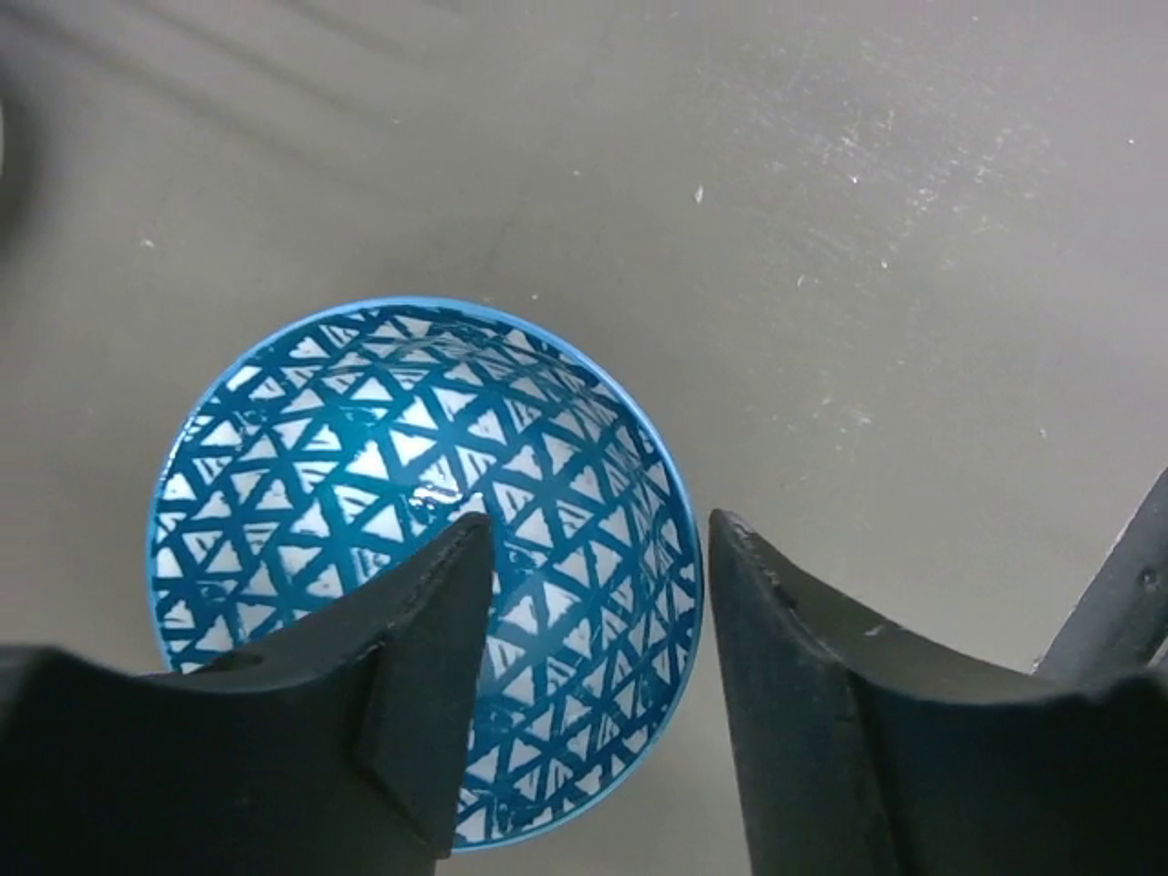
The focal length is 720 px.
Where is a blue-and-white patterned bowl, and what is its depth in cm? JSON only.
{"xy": [387, 418], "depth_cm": 17.4}
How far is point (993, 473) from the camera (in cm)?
18.9
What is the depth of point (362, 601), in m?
0.098
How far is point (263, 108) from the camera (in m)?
0.192
